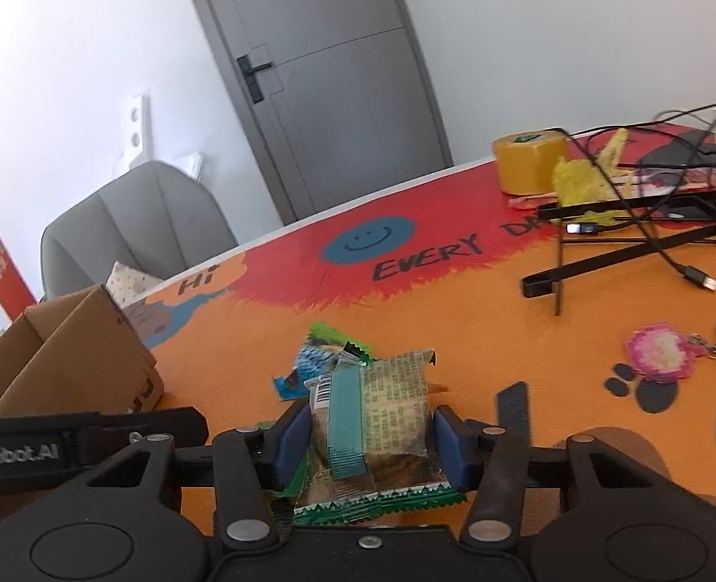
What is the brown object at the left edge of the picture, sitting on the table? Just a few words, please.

An open cardboard box

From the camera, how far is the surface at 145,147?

Approx. 1.62 m

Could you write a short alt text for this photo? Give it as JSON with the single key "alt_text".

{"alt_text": "A black gripper with a packaged snack between its jaws over a brightly painted orange and red table, with a cardboard box, cables and a roll of yellow tape nearby and a grey door behind."}

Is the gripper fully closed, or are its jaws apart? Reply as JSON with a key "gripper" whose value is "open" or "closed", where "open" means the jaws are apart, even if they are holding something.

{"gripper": "open"}

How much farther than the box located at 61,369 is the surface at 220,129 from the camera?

Approx. 1.50 m

